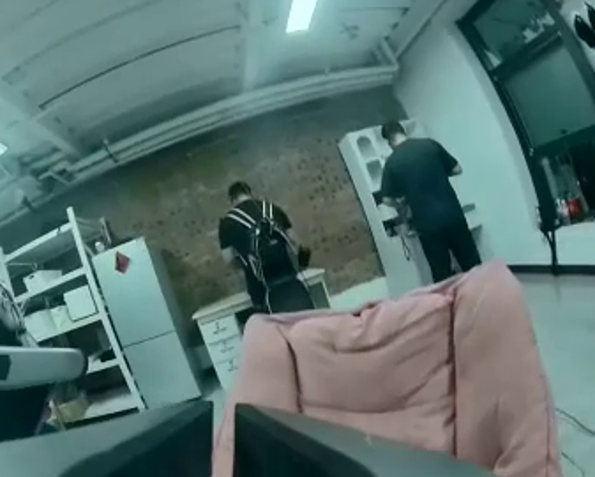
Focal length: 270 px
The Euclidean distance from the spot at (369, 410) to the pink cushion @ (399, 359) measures 0.13 meters.
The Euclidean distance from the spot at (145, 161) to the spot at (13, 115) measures 1.38 meters.
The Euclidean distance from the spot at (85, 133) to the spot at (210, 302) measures 2.25 meters.
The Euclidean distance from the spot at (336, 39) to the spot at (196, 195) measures 2.18 meters.
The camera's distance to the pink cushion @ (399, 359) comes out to 0.50 meters.
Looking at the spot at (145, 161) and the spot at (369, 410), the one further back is the spot at (145, 161).
